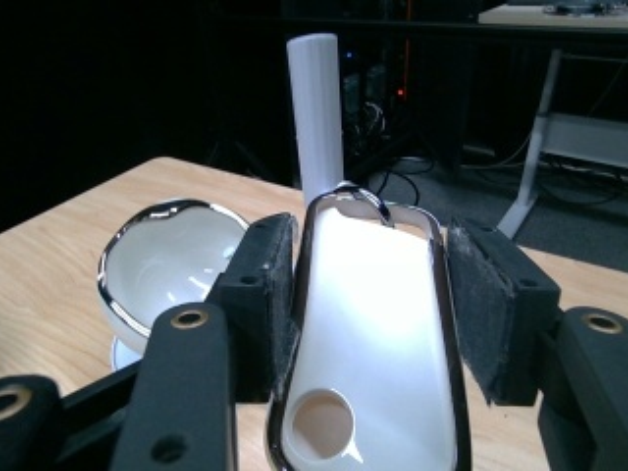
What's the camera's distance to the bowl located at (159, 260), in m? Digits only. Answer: 0.369
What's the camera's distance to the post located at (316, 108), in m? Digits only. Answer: 0.179
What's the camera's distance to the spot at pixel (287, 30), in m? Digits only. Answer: 1.247
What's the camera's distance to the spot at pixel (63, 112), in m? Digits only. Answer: 1.109
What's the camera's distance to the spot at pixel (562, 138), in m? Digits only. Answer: 1.454
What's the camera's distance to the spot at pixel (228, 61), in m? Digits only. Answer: 1.487
